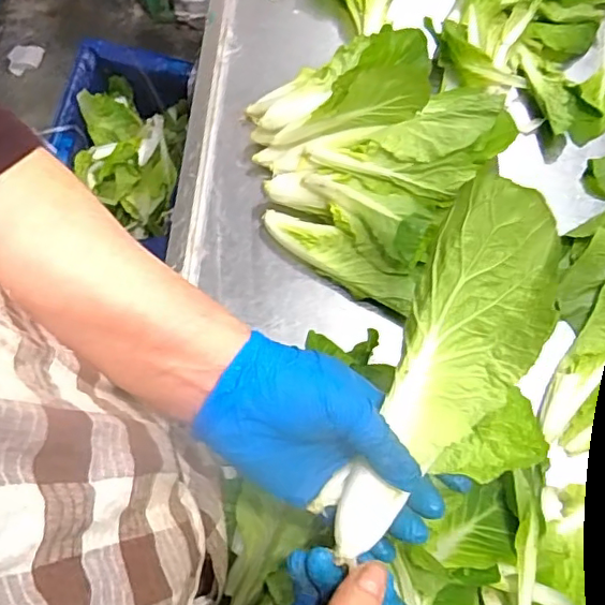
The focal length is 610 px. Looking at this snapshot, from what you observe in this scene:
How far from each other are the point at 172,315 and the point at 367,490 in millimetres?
143

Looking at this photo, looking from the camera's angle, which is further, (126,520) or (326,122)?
(326,122)

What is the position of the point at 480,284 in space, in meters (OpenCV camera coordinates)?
(0.105, -0.010, 0.360)

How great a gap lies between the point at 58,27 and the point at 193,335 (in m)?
1.927

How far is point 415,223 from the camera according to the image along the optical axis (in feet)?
1.739

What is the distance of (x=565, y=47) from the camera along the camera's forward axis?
66.0 centimetres

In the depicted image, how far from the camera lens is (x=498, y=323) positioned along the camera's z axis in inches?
14.29

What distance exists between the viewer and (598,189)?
0.612 metres

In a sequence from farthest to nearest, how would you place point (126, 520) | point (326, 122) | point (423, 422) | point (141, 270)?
point (326, 122), point (423, 422), point (141, 270), point (126, 520)

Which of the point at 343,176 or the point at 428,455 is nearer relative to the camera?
the point at 428,455

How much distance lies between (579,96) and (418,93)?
0.201m

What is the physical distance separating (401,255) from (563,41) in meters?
0.333

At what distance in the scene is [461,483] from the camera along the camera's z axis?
36.4cm

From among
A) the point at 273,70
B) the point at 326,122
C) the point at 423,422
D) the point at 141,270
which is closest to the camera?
the point at 141,270

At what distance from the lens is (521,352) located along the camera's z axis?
358 millimetres

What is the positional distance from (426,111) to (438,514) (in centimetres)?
38.4

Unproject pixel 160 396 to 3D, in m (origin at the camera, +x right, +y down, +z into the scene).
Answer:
(-0.075, 0.050, 0.325)

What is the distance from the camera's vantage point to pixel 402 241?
53.5 centimetres

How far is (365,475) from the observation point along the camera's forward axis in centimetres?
34.0

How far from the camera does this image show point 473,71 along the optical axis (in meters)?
0.631

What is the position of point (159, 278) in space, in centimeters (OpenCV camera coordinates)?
(-7.5, -1.3, 32.1)

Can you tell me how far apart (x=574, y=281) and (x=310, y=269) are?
0.243 metres

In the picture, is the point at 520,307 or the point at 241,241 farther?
the point at 241,241
